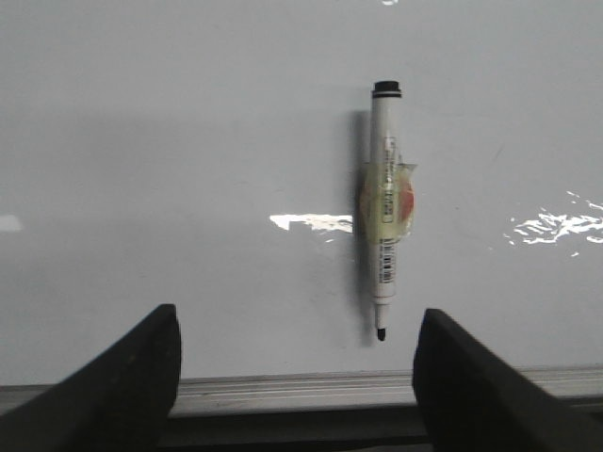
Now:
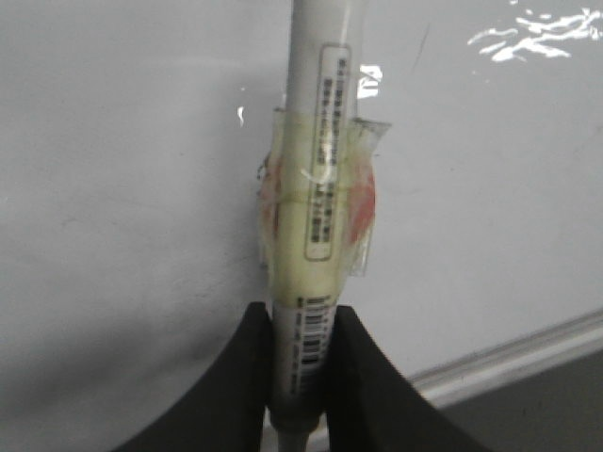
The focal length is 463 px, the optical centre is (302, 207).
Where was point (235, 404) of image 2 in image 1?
on the gripper
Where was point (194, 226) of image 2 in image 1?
[340, 213]
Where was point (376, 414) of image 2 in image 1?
on the gripper
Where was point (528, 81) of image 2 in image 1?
[546, 188]
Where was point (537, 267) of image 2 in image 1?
[536, 310]
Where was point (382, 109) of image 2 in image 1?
[461, 179]
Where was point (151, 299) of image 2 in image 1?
[302, 249]
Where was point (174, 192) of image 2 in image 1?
[336, 191]
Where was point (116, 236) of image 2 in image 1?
[298, 206]
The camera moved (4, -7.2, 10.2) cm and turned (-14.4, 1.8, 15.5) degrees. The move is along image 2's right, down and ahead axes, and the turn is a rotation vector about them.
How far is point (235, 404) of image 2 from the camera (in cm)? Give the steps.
Match in image 1: it moves with the camera, so can't triangulate
Estimated depth ≈ 7.2 cm
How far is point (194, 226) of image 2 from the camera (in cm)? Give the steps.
Match in image 1: (340, 213)
Lens distortion: small
Corrected for the turn = (340, 213) rotated by (14.4, -1.8, -15.5) degrees = (311, 87)
Shift in y = 87 - 226 = -139 px
Pixels from centre = 87 - 207 = -120 px
Depth = (focal length * move down - pixels from centre * move ahead) / shift = (463 * (-7.2) - (-120) * 10.2) / (-139) = (-3333.6 - (-1224)) / (-139) = -2109.6 / (-139) = 15.2 cm
